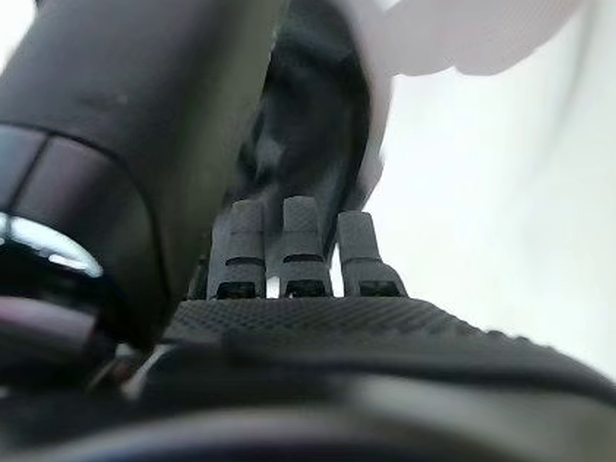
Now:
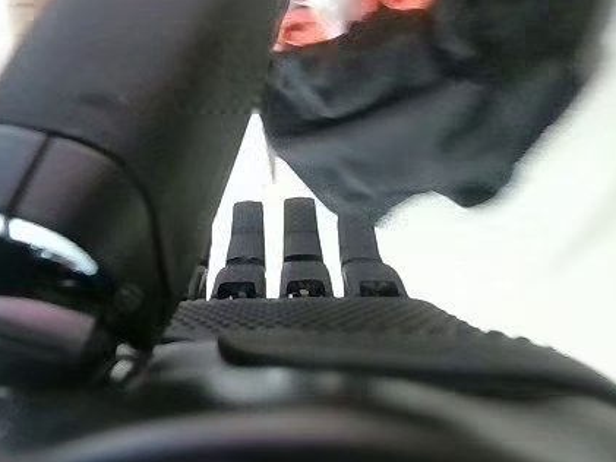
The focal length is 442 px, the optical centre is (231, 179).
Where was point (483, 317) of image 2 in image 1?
hidden
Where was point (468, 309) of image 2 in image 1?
hidden
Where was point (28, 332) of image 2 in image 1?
on the gripper
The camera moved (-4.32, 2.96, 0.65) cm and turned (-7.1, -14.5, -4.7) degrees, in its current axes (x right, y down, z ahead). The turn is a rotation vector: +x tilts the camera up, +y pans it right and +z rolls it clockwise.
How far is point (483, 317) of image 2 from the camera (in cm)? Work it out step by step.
Same point in image 1: hidden, so can't triangulate
Estimated depth ≈ 35.5 cm
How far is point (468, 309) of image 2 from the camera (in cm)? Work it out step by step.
Same point in image 1: hidden, so can't triangulate
Estimated depth ≈ 36.3 cm
